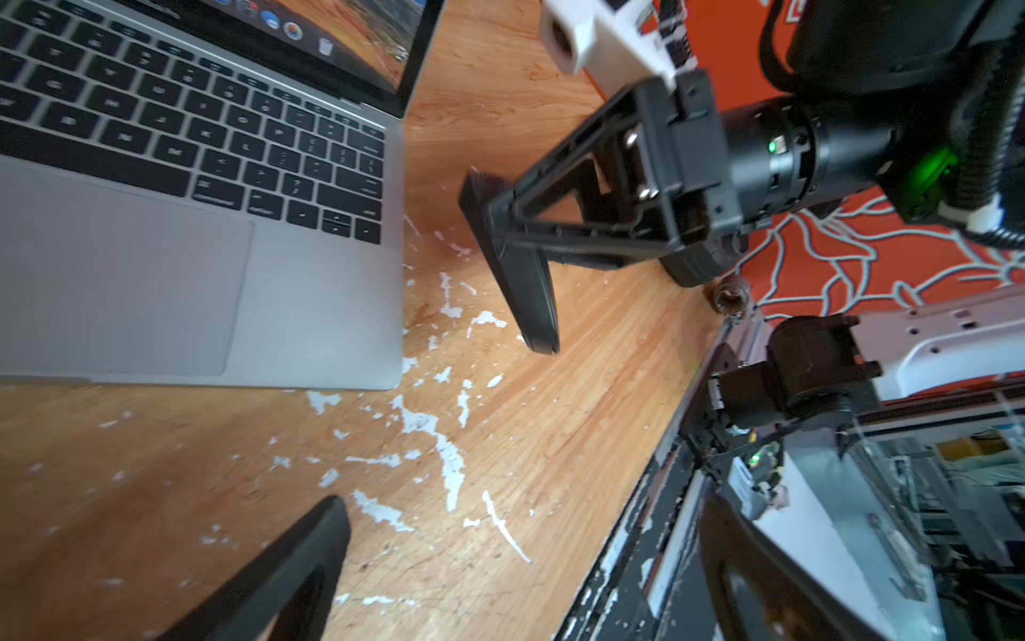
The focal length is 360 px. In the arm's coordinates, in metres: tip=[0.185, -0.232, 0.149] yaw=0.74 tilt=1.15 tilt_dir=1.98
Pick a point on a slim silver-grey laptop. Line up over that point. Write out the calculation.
Slim silver-grey laptop: pixel (200, 125)
Spot straight below the gripper: (372, 535)
Error right in the image ~ -0.142 m
Error up in the image ~ 0.189 m
Image right, in the arm's axes = (cos(yaw), sin(yaw)) = (cos(0.74), sin(0.74)) = (0.738, 0.674)
Image up, in the arm's axes = (-sin(yaw), cos(yaw)) = (-0.674, 0.738)
Move = error right * image right + error up * image up = -0.142 * (0.738, 0.674) + 0.189 * (-0.674, 0.738) = (-0.232, 0.044) m
Goal = tip + move = (0.185, -0.232) + (-0.232, 0.044) = (-0.047, -0.188) m
Distance to move = sqrt((-0.232)**2 + 0.044**2) = 0.236 m
Already lined up (within 0.02 m)? 0.236 >= 0.02, so no
